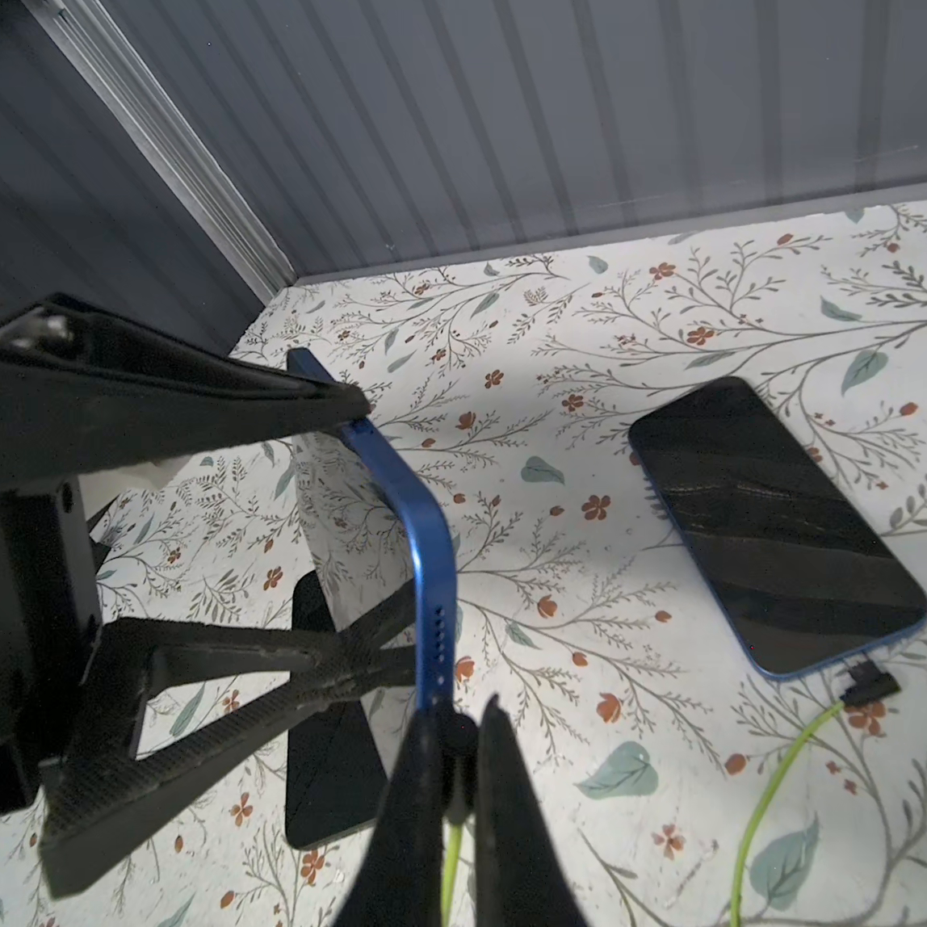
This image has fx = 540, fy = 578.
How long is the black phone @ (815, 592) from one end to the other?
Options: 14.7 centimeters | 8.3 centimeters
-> 14.7 centimeters
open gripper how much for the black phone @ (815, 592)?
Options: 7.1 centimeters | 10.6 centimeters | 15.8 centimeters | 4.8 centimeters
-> 7.1 centimeters
